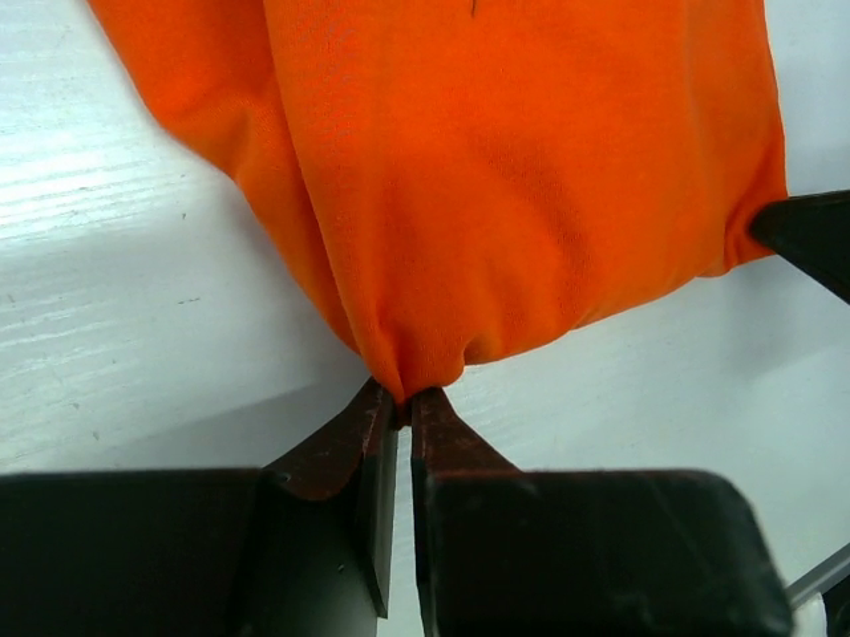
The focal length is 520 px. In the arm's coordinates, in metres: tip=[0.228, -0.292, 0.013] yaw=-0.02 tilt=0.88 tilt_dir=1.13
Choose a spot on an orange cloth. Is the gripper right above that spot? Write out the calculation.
Orange cloth: pixel (488, 175)
Going straight down, the gripper lands at: (403, 380)
Error right in the picture ≈ 0.015 m
Error up in the picture ≈ 0.056 m
Picture right, in the arm's axes = (cos(yaw), sin(yaw)) = (cos(-0.02), sin(-0.02)) = (1.000, -0.020)
Picture up, in the arm's axes = (-sin(yaw), cos(yaw)) = (0.020, 1.000)
Move = error right · picture right + error up · picture up = 0.015 · (1.000, -0.020) + 0.056 · (0.020, 1.000) = (0.016, 0.056) m
Target = tip + move = (0.228, -0.292) + (0.016, 0.056) = (0.244, -0.236) m
Distance to move = √(0.016² + 0.056²) = 0.058 m
Lined up (within 0.02 m)? 0.058 ≥ 0.02, so no
